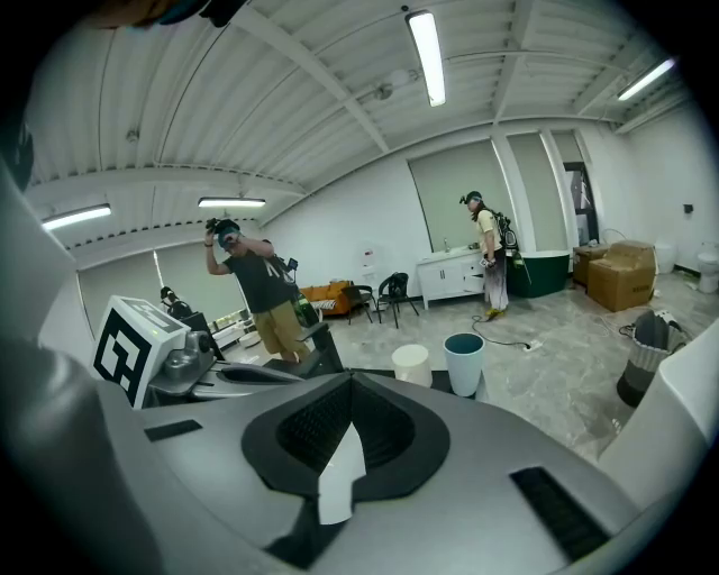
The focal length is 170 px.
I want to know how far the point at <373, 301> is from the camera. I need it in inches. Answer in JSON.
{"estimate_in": 129.1}
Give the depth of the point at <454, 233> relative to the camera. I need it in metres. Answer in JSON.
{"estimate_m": 2.675}
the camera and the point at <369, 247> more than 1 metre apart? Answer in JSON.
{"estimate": true}
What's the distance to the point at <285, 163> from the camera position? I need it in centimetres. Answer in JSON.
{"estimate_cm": 233.3}
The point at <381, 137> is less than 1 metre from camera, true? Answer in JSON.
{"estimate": false}
